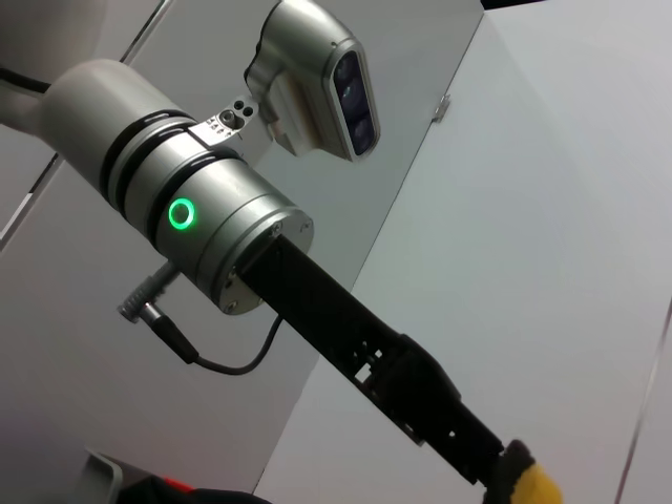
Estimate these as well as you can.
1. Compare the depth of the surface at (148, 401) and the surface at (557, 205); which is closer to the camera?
the surface at (148, 401)
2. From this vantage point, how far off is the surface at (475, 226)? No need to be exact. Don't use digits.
seventy-five centimetres
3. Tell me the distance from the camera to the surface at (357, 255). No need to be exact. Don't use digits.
eighty centimetres
